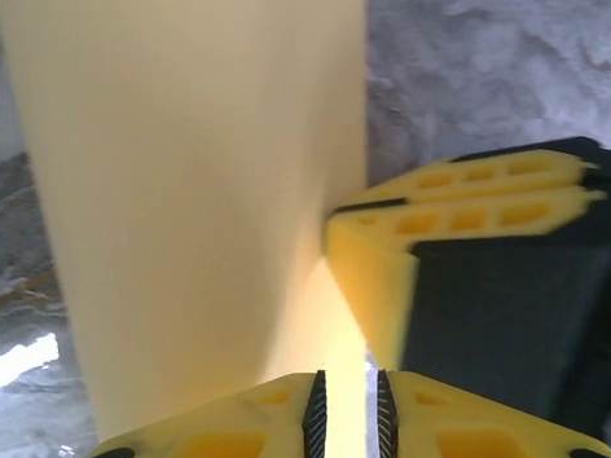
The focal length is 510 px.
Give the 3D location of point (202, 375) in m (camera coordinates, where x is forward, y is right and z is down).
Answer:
(0.130, -0.025, 0.036)

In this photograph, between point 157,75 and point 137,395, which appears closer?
point 157,75

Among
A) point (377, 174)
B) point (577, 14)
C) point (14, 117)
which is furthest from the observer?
point (577, 14)

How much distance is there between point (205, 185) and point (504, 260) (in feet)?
0.213

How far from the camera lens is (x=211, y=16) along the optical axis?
0.338 feet

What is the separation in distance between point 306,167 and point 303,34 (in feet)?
0.105

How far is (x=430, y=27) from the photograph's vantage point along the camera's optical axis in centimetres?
13.8

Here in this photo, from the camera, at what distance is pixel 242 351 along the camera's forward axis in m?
0.136

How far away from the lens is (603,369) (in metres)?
0.095

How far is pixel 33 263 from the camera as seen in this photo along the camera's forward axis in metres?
0.099

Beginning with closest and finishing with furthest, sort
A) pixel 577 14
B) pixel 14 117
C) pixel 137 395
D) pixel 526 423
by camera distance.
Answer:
pixel 526 423 → pixel 14 117 → pixel 137 395 → pixel 577 14

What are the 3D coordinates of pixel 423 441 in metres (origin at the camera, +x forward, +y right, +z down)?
(0.065, 0.015, 0.027)

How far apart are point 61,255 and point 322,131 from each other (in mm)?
65

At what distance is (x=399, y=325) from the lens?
109mm

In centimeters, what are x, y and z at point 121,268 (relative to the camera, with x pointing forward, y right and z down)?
(10.9, -3.8, 0.8)

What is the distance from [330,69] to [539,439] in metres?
0.093

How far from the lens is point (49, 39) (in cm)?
8.9

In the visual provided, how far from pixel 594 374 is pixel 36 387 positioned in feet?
0.365

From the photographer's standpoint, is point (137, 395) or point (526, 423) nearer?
point (526, 423)

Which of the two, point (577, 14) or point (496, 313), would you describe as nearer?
point (496, 313)

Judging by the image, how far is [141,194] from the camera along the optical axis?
107 millimetres

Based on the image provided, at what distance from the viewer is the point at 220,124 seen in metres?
0.112
